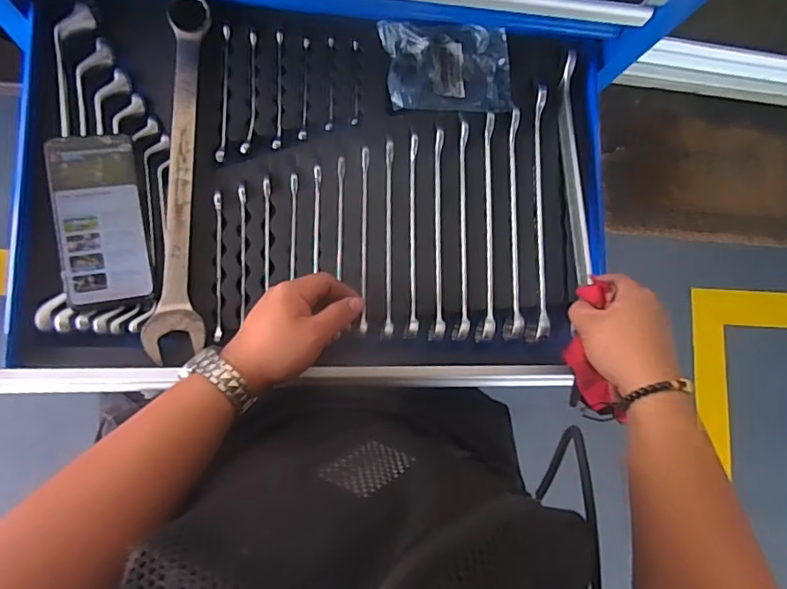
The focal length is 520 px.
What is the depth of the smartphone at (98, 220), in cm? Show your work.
Edge pixels: (85, 136), (109, 302)
Actual size across the line of sight ≈ 15.9 cm
Size in pixels = √((109 − 85)² + (302 − 136)²) = 168 px
Distance from the camera = focal length × actual size ÷ size in pixels = 520 × 15.9 ÷ 168 = 49.2 cm
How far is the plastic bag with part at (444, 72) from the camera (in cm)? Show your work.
Edge pixels: (388, 65), (510, 69)
Actual size across the line of sight ≈ 13.3 cm
Size in pixels = √((510 − 388)² + (69 − 65)²) = 122 px
Distance from the camera = focal length × actual size ÷ size in pixels = 520 × 13.3 ÷ 122 = 56.7 cm
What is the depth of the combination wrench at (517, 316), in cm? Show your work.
Edge pixels: (517, 108), (514, 337)
Actual size across the line of sight ≈ 24.9 cm
Size in pixels = √((517 − 514)² + (337 − 108)²) = 229 px
Distance from the camera = focal length × actual size ÷ size in pixels = 520 × 24.9 ÷ 229 = 56.5 cm
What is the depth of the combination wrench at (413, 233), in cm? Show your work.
Edge pixels: (413, 131), (413, 335)
Actual size across the line of sight ≈ 21.6 cm
Size in pixels = 335 − 131 = 204 px
Distance from the camera = focal length × actual size ÷ size in pixels = 520 × 21.6 ÷ 204 = 55.1 cm
